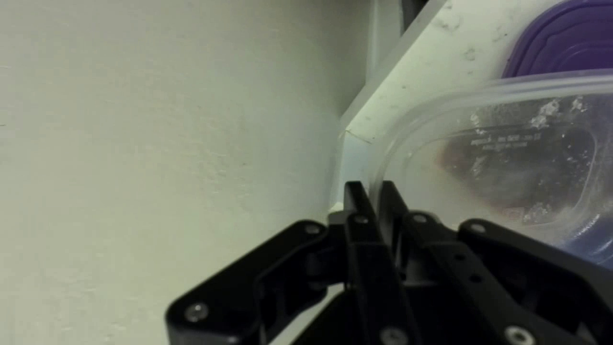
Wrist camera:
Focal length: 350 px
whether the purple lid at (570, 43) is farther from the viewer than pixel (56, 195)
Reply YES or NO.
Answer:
YES
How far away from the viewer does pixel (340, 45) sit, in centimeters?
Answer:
about 55.9 cm
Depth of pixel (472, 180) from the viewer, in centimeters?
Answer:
about 17.8 cm
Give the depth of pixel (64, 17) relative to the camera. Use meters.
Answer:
about 0.355 m
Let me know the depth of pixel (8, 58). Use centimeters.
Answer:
about 30.4 cm
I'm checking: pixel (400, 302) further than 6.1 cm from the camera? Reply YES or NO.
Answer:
YES
